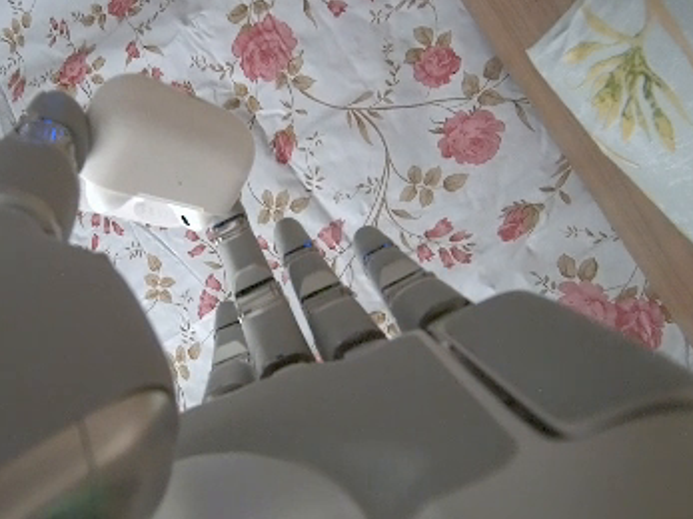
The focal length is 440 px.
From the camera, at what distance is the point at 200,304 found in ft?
1.94

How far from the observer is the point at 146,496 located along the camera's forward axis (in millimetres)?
46

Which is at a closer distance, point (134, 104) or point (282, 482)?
point (282, 482)

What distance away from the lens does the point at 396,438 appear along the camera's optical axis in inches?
2.54

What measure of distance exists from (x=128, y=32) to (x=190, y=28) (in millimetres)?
105

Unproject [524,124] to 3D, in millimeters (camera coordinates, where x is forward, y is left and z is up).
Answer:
(553, -184, 136)

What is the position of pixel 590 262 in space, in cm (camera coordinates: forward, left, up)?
(55.2, -24.4, -0.3)

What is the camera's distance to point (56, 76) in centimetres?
61.1

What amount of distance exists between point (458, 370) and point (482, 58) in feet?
1.79

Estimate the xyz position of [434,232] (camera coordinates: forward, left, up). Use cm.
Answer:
(56.1, -9.4, 2.9)

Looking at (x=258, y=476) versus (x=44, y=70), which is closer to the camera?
(x=258, y=476)

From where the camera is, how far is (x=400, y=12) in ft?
1.86

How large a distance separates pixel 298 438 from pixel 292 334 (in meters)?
0.06

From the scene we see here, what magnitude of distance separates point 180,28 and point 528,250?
51.4cm

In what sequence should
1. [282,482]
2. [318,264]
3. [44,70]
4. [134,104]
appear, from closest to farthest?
[282,482], [134,104], [318,264], [44,70]

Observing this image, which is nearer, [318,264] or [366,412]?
[366,412]

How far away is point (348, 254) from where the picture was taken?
0.57m

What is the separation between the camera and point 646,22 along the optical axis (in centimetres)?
23.6

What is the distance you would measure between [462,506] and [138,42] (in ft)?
2.30

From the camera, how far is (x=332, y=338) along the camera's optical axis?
0.391ft

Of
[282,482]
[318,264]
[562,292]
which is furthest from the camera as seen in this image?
[562,292]

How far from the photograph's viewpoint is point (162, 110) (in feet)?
0.38

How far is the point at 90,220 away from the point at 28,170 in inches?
24.37
